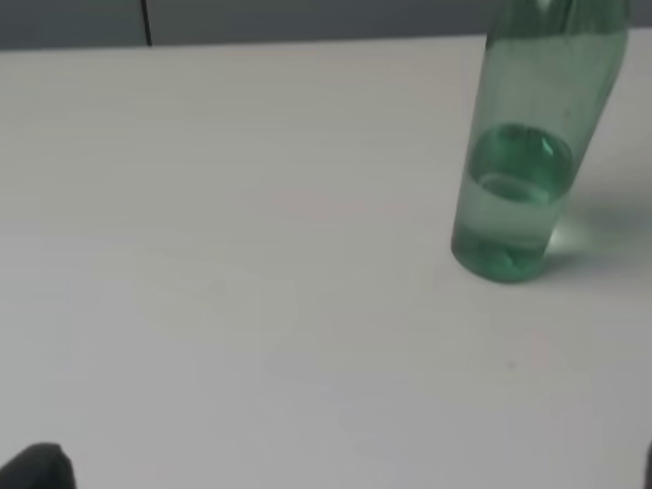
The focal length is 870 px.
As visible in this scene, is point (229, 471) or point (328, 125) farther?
point (328, 125)

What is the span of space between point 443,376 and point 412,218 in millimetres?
123

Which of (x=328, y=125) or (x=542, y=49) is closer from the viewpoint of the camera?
(x=542, y=49)

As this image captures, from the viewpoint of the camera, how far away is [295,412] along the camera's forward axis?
44.3cm

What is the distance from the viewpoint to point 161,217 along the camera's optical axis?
1.764ft

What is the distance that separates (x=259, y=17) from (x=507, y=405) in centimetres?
43.8

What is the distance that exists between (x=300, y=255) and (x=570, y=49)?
0.652ft

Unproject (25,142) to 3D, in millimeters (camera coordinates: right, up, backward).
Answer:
(-196, 66, -574)

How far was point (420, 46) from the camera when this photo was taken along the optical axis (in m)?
0.679

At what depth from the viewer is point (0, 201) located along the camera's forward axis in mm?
537

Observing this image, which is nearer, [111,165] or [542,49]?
[542,49]

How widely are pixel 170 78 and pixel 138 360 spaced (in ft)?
0.814

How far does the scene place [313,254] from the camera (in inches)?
20.64

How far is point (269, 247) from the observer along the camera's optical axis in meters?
0.526

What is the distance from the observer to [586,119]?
0.436 m

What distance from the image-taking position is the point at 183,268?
1.671ft

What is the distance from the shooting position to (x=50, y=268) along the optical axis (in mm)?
503

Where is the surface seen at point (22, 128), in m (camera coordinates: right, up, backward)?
(-0.201, 0.077, -0.583)

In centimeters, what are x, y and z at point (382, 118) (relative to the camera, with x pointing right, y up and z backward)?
(4.0, 8.9, -61.8)

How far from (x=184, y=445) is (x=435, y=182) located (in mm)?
249

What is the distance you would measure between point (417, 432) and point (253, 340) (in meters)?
0.103
